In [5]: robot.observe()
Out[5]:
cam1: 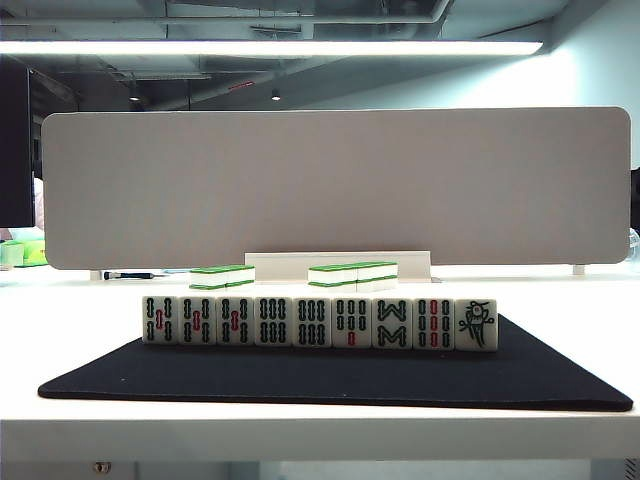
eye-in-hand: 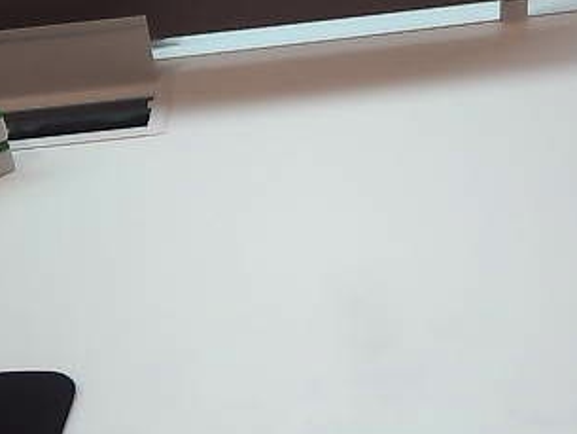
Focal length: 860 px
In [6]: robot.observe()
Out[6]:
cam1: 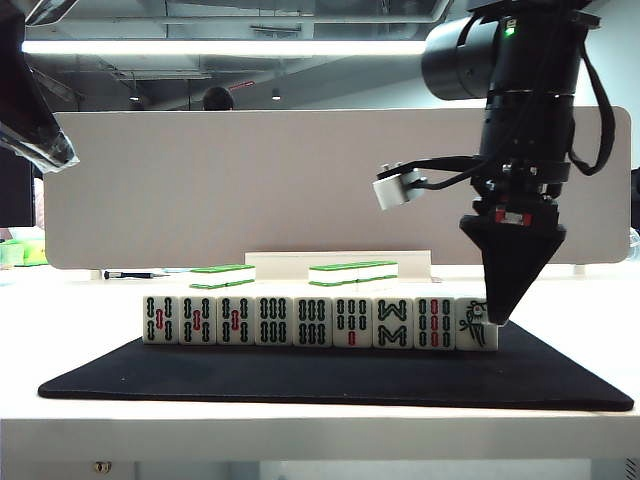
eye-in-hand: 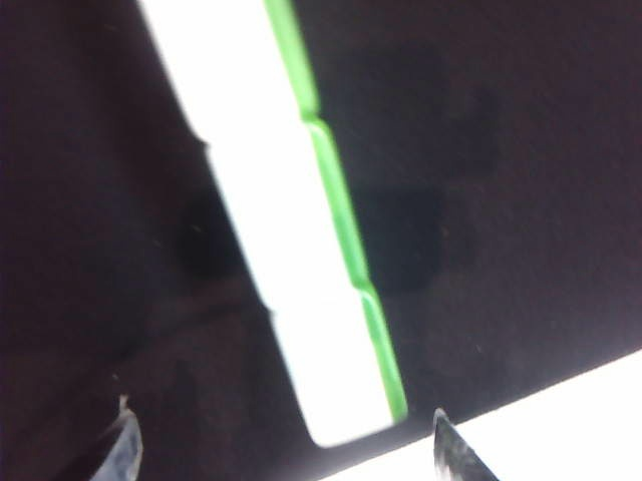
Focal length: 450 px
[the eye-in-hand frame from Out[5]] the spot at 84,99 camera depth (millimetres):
706
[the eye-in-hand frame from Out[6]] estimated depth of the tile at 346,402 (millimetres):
93
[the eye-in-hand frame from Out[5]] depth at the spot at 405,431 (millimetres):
359
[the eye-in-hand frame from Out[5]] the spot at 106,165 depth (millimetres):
597
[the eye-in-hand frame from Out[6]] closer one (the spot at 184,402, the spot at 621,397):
spot at 184,402
